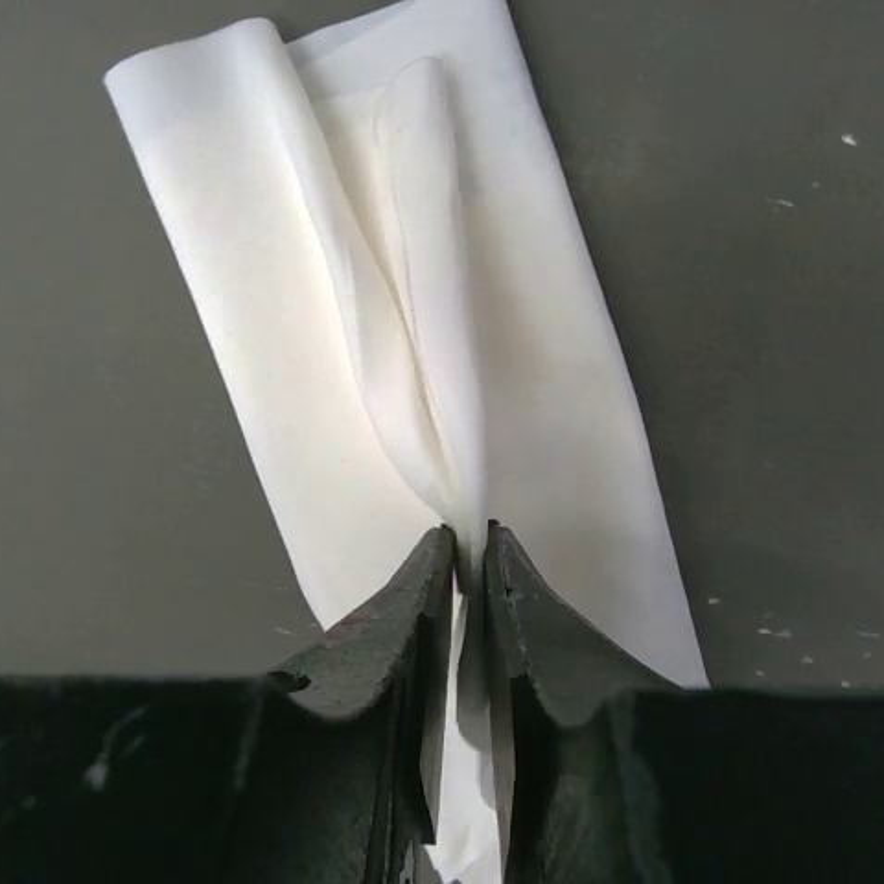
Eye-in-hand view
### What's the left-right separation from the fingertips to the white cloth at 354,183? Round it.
left by 2 centimeters

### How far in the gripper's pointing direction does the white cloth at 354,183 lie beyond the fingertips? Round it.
~6 centimeters

